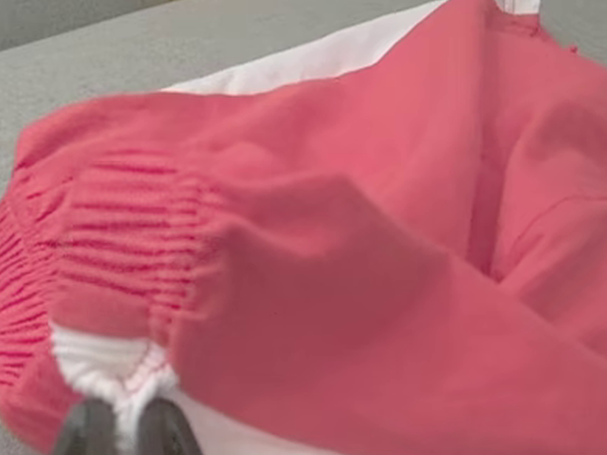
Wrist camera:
**Question:** Is the surface at (414, 31) nearer to the point the photo was taken from than the surface at (219, 242)?
**Answer:** nope

**Question:** Give me the range from the camera to the surface at (356, 302). Measure in cm.
**Answer:** 11.6 centimetres

**Question:** What's the camera depth reading for the surface at (408, 335)? Measure in cm.
**Answer:** 12.1 centimetres

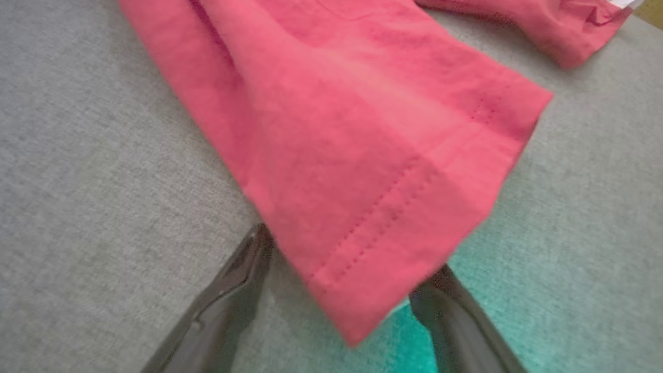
**Question:** Is the surface at (443, 339) nearer to the point the photo was taken from than the surface at (176, 120)?
**Answer:** yep

**Question:** Give me the range from the camera to the surface at (513, 248). Measure in cm.
**Answer:** 10.5 centimetres

**Question:** What's the camera depth reading for the surface at (47, 28)? Measure in cm.
**Answer:** 11.7 centimetres

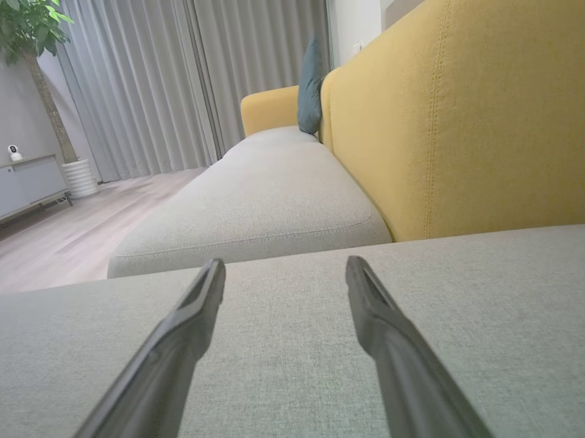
**Question:** Is the surface at (127, 157) nearer to the point the photo was taken from than the surface at (371, 198)?
**Answer:** nope

**Question:** Give me the range from the camera to the surface at (174, 70). Measure in cm.
**Answer:** 336.2 centimetres

**Question:** What's the camera depth reading for the surface at (70, 198)? Measure in cm.
**Answer:** 275.5 centimetres

